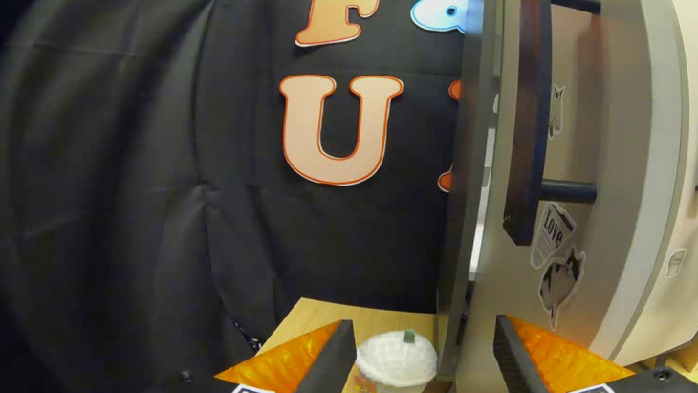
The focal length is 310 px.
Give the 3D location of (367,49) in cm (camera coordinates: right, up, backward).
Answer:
(3.0, 44.6, -73.6)

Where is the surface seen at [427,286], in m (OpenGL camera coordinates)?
(0.224, -0.309, -0.859)

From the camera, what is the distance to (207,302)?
0.838 m

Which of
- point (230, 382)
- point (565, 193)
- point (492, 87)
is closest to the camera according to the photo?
point (230, 382)

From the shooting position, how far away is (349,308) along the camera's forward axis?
0.858m

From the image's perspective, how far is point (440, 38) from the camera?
682 mm

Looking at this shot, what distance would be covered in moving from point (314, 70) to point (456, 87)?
394 millimetres

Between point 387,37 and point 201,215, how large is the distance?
76.2cm

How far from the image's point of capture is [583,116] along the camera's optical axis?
12.0 centimetres

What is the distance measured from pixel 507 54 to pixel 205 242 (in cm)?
89.6

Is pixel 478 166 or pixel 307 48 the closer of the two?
pixel 478 166

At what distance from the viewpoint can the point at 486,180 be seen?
1.020ft

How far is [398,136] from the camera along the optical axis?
2.496ft

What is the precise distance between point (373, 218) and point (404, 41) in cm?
55.5

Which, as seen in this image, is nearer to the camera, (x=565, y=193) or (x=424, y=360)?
(x=565, y=193)

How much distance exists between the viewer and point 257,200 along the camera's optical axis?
92.5cm

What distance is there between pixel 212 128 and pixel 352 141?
16.51 inches

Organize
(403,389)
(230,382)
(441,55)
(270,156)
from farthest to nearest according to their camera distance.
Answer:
(270,156) > (441,55) > (403,389) > (230,382)

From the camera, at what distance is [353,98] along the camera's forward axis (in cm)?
77.2

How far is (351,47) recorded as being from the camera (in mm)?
746

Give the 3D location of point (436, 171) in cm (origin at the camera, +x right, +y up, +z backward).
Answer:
(22.3, 7.2, -75.8)

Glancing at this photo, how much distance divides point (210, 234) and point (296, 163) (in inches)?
14.29
